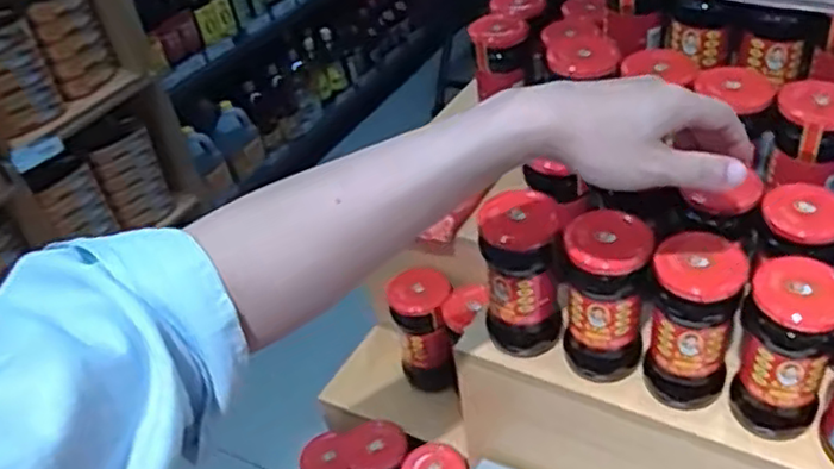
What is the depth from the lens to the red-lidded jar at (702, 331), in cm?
59.9
